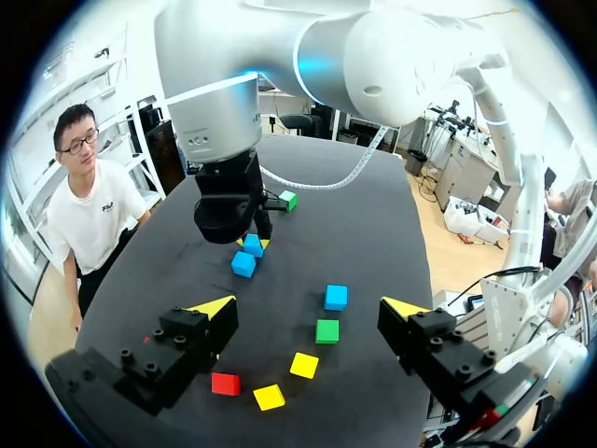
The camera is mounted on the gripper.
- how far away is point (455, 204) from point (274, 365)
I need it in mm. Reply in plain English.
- The Euclidean distance from point (274, 365) to point (455, 204) measures 1976 mm.
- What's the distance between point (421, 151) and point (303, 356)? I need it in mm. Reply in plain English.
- Measured point to point, point (421, 151) and point (303, 356) are 2755 mm apart.
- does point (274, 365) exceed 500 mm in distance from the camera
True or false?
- false
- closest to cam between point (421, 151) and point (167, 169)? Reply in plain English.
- Of point (421, 151) and point (167, 169), the one in front from the camera's view is point (167, 169).
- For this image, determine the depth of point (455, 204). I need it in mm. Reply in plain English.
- Point (455, 204) is at a depth of 1482 mm.
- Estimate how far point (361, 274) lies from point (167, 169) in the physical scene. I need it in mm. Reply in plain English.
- The distance of point (167, 169) from point (361, 274) is about 1988 mm.
